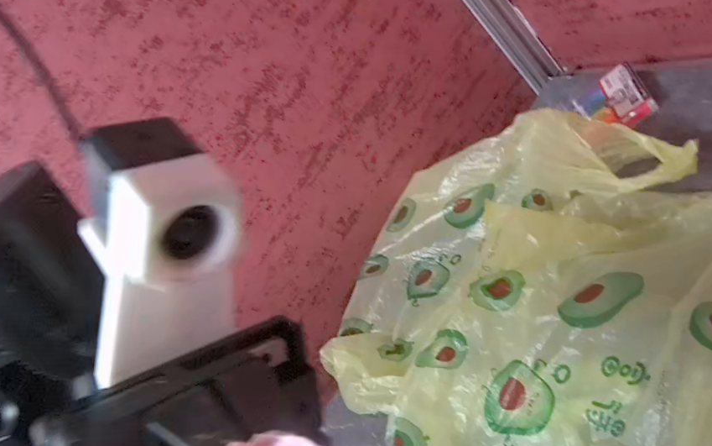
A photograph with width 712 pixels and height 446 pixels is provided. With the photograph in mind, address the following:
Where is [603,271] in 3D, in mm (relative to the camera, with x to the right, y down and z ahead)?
(205, 39, 459)

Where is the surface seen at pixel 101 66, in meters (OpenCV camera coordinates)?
(-0.282, -0.159, 0.651)

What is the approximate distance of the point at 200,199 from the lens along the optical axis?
16.6 cm

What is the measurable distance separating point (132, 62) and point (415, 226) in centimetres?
37.3

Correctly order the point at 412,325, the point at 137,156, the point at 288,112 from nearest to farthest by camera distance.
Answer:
1. the point at 137,156
2. the point at 412,325
3. the point at 288,112

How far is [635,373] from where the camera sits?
409mm

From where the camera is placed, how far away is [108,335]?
190 mm

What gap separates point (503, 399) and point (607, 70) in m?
0.464

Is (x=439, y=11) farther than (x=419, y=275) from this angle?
Yes

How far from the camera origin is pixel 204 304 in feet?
0.674

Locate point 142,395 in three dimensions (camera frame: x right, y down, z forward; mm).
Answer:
(-72, 55, 189)

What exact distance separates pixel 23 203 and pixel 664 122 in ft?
1.933

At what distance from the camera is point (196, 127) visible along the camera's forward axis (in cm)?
69.8

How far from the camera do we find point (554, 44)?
806 millimetres

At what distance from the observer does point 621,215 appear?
488 millimetres

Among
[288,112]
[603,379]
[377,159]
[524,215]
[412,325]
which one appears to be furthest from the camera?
[377,159]

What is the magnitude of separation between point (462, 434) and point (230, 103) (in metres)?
0.454

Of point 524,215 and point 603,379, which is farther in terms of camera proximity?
point 524,215

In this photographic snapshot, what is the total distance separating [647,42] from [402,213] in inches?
13.53

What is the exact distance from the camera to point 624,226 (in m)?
0.486

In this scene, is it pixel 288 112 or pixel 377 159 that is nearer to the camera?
pixel 288 112

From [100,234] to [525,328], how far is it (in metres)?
0.382

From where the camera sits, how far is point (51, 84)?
0.623m
